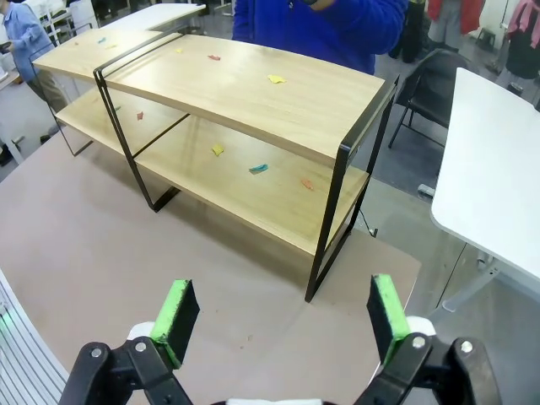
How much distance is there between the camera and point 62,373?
432 millimetres

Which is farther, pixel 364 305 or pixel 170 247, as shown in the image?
pixel 170 247

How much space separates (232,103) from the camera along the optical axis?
1.119 ft

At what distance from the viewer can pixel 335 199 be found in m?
0.308

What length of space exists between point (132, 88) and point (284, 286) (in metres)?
0.427

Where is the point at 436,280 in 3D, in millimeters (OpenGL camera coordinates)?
(903, -388, -1459)

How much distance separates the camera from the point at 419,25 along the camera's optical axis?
9.058ft

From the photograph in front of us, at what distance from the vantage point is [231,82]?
0.374 meters

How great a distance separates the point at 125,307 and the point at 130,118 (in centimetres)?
42.4

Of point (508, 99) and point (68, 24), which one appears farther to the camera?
point (68, 24)

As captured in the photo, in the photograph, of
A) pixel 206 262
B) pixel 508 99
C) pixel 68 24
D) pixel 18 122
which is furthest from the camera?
pixel 68 24

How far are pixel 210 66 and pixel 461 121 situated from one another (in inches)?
39.61

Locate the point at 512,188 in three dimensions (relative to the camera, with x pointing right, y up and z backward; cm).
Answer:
(77.2, 6.5, -75.5)

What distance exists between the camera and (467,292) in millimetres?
864

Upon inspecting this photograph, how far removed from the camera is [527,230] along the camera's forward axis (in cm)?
65.2

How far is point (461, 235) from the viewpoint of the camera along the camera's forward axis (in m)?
0.659

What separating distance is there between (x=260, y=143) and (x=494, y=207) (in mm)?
687

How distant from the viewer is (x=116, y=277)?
56.7 centimetres

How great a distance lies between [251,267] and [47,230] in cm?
54.1

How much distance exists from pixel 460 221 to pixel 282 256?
0.478 meters

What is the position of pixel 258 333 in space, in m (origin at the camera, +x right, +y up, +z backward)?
(-0.020, -0.218, -0.503)

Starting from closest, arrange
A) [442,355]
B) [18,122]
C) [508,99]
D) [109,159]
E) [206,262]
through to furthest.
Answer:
[442,355], [206,262], [109,159], [508,99], [18,122]

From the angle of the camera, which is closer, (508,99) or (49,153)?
(49,153)
